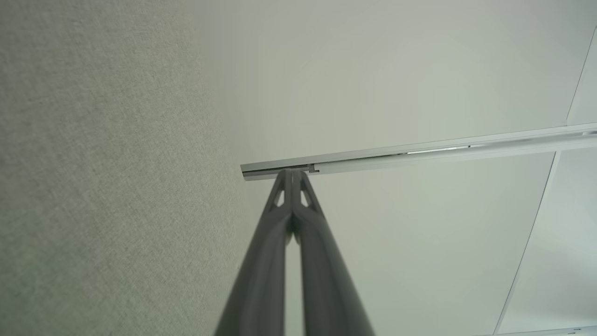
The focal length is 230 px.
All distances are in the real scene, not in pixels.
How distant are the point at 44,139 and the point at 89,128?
1.17 inches

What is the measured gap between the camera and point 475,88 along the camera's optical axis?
0.627 m

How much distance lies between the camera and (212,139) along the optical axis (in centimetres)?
33.4

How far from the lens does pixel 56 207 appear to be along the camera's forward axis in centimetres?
12.6

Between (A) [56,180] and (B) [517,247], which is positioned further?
(B) [517,247]

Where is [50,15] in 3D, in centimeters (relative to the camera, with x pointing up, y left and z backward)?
(9.0, 15.7, -13.4)

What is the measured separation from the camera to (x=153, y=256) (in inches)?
7.53

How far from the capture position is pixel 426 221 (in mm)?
815

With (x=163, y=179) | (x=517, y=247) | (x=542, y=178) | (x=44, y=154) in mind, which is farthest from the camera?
(x=517, y=247)

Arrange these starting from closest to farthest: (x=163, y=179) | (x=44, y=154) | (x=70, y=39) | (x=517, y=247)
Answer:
(x=44, y=154) < (x=70, y=39) < (x=163, y=179) < (x=517, y=247)

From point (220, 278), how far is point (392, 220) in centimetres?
70.3

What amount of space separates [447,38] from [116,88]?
713 mm

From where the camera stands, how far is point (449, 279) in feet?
2.984

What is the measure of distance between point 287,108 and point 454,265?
88.8 centimetres

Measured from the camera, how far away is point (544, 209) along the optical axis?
2.397ft

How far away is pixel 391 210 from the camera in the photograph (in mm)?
815

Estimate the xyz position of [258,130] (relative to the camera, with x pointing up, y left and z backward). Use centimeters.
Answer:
(8.8, 12.5, -72.0)

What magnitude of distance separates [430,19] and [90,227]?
742 millimetres

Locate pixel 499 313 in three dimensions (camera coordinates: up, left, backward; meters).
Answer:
(-0.694, -0.898, -0.959)

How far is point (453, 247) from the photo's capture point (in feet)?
2.766

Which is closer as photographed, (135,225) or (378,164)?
(135,225)

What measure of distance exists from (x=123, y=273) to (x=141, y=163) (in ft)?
0.283
